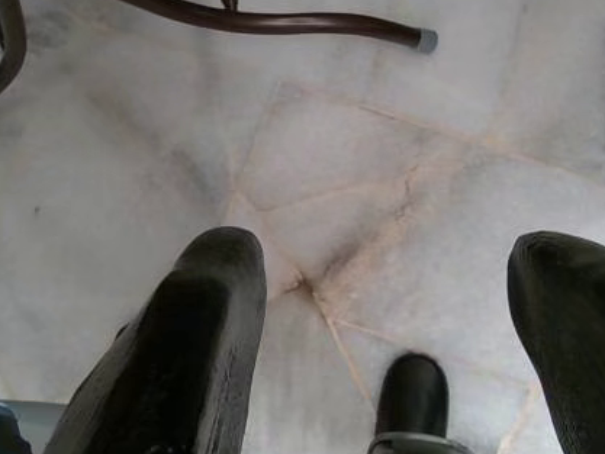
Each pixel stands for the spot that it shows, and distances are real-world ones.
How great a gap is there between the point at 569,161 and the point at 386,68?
22.9 cm

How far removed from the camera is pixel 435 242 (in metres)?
0.648

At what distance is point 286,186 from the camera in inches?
27.21

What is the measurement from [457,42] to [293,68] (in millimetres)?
195

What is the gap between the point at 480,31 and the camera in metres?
0.670

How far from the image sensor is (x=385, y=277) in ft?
2.145

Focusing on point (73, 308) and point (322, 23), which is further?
point (73, 308)

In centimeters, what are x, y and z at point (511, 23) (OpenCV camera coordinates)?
(24.1, -23.4, 66.5)

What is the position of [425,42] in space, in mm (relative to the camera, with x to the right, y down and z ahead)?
(142, -212, 666)

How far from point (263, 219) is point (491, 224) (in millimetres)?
258

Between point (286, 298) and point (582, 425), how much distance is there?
0.601 metres

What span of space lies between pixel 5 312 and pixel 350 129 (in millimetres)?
496

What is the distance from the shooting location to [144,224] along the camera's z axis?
725mm

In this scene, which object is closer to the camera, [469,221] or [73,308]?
[469,221]

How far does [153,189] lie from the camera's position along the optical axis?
0.728 meters

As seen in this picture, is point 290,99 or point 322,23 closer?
point 322,23

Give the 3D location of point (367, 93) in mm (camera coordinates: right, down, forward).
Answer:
(77, -157, 686)

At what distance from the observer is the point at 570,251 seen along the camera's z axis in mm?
88

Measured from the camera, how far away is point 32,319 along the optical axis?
743 millimetres

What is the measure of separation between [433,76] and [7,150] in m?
0.563

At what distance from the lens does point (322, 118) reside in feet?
2.272
